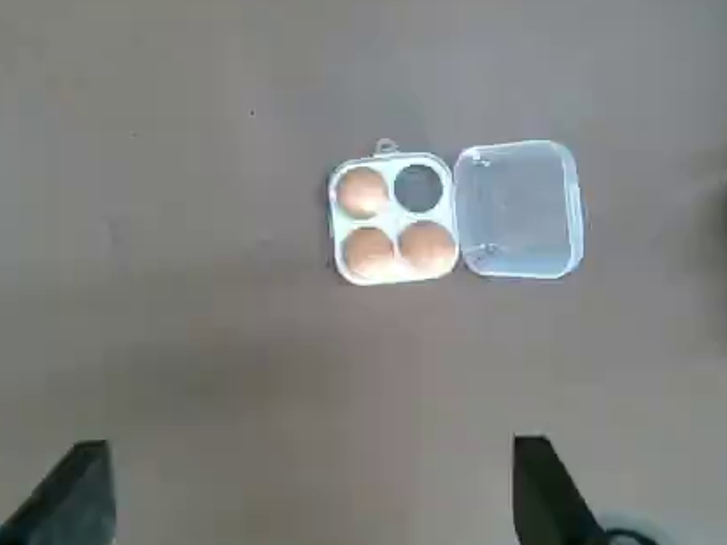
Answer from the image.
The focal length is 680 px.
Please state the horizontal and vertical adjustment that aligns the gripper's axis with the lid at <519, 212>.
1: right by 14.0 centimetres, up by 0.2 centimetres
2: left by 14.0 centimetres, up by 0.2 centimetres
Answer:
1
Ignoring left-right and up-down, how far ahead of the fingers along the tool axis is the lid at <519, 212>?
1: 40.1 centimetres
2: 60.5 centimetres
Answer:
1
